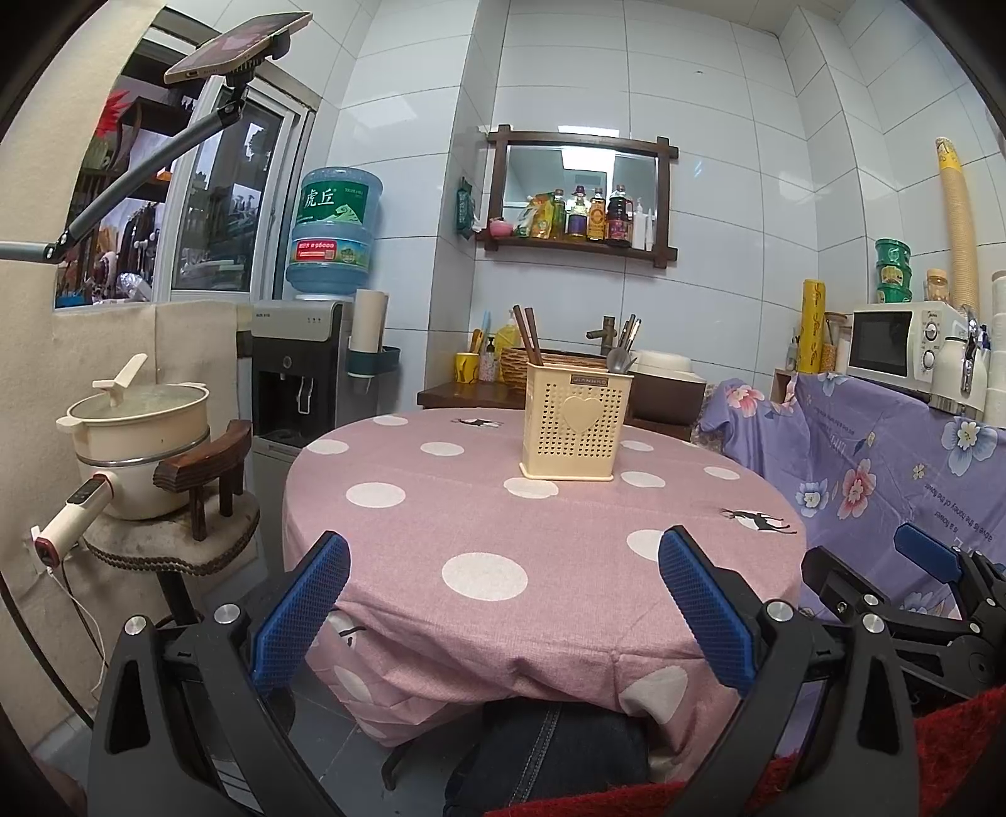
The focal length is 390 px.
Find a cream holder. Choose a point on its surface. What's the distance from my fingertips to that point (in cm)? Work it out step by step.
Where the fingertips would meet: at (503, 521), depth ≈ 13.1 cm
Cream holder: at (576, 424), depth ≈ 51.7 cm
Forward = object depth − fingertip depth = 51.7 − 13.1 = 38.6 cm
Right of the fingertips ≈ 9.8 cm
Down from the fingertips ≈ -3.1 cm
Total distance = √(forward² + right² + down²) = √(38.6² + 9.8² + (-3.1)²) = 39.9 cm
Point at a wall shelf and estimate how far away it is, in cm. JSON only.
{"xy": [579, 246], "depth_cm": 130.8}
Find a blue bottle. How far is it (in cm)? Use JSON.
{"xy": [332, 229], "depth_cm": 90.3}
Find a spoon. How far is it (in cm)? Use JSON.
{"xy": [617, 359], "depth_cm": 54.3}
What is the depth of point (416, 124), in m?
1.004
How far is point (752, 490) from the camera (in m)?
0.531
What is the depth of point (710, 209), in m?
1.220
